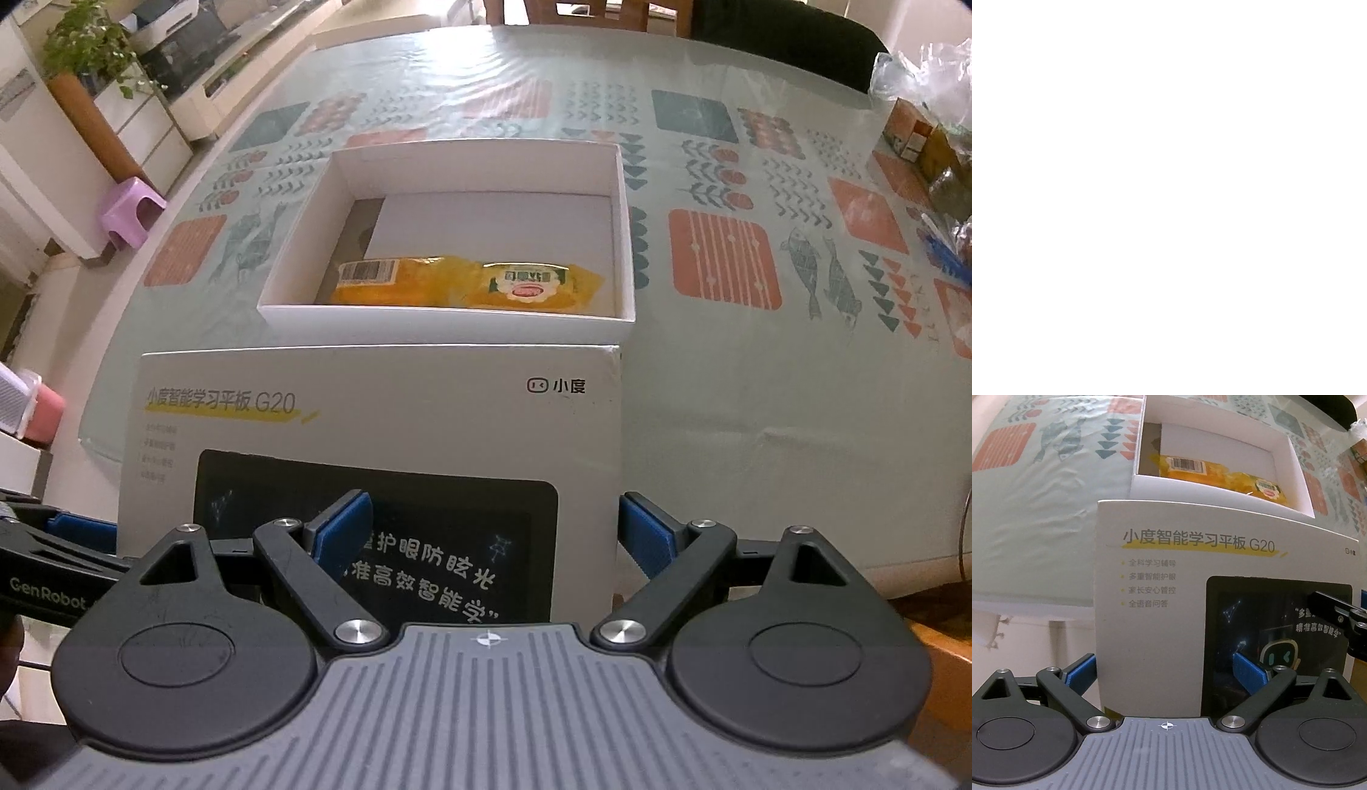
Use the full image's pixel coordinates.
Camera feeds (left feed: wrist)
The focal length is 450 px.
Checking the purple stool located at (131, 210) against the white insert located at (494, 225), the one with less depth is the white insert.
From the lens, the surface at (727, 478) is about 27.1 centimetres away.
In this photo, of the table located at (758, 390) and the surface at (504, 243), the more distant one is the surface at (504, 243).
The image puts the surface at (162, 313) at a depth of 38.5 centimetres.
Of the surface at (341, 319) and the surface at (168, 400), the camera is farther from the surface at (341, 319).
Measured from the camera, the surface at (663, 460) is 28.1 centimetres away.
